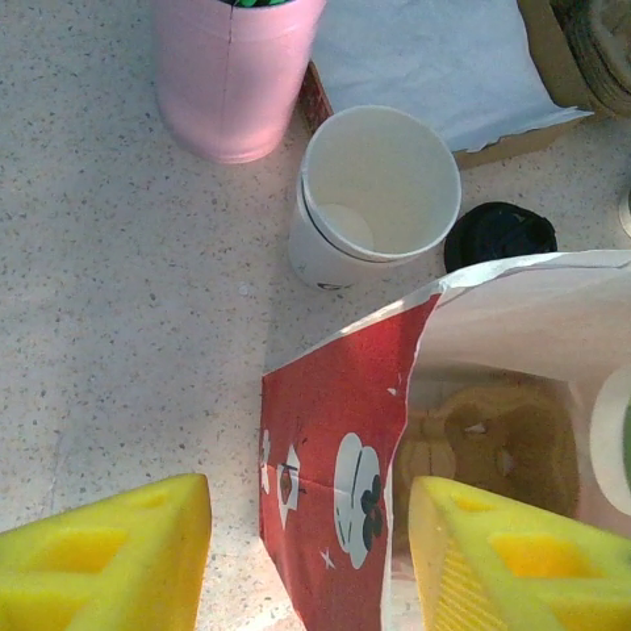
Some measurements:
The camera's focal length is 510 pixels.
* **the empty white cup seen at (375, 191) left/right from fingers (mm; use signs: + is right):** +42
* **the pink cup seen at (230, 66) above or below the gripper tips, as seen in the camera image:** above
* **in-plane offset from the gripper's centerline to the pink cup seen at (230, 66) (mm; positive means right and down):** [-46, -67]
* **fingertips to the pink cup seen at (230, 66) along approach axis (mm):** 246
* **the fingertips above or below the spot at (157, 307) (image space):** below
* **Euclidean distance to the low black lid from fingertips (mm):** 344
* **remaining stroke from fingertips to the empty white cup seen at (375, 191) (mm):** 270
